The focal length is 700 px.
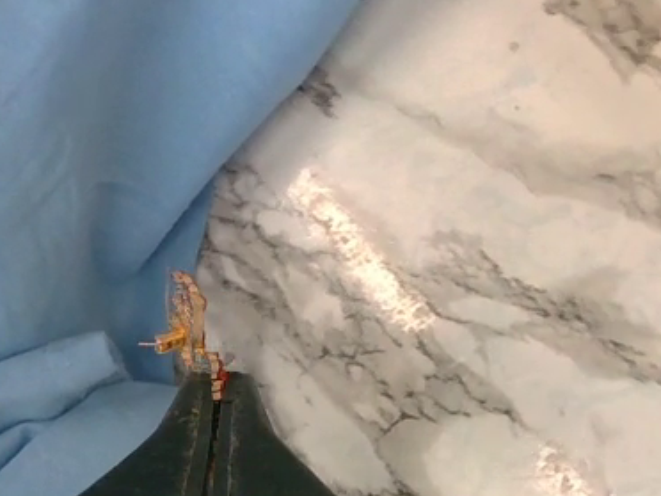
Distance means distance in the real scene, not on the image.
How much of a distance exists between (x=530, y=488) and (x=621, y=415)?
43 millimetres

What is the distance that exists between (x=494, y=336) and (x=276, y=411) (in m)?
0.094

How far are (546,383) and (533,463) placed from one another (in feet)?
0.101

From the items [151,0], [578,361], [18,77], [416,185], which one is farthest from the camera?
[416,185]

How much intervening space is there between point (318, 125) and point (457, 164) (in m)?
0.064

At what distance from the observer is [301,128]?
0.322 metres

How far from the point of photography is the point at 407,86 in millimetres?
317

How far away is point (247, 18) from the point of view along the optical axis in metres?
0.283

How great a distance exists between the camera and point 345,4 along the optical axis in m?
0.287

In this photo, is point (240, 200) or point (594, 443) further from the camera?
point (240, 200)

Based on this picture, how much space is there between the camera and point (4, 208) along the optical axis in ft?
0.722

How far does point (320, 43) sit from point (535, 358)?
0.151 m

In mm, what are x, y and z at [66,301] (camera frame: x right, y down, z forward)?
(-95, 19, 241)

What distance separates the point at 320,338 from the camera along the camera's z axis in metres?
0.296

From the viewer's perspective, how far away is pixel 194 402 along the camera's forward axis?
0.394ft

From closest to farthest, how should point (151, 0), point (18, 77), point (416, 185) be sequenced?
point (18, 77), point (151, 0), point (416, 185)

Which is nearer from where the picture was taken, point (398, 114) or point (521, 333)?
point (521, 333)

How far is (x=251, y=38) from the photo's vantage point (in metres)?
0.283

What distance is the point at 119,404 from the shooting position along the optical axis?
0.238 m

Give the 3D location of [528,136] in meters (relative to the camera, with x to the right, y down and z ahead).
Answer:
(0.081, -0.046, 0.302)

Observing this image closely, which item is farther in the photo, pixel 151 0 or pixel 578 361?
pixel 578 361

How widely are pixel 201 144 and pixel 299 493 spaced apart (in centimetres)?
22.2

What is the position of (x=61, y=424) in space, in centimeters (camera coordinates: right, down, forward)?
(-9.2, 6.0, 22.8)
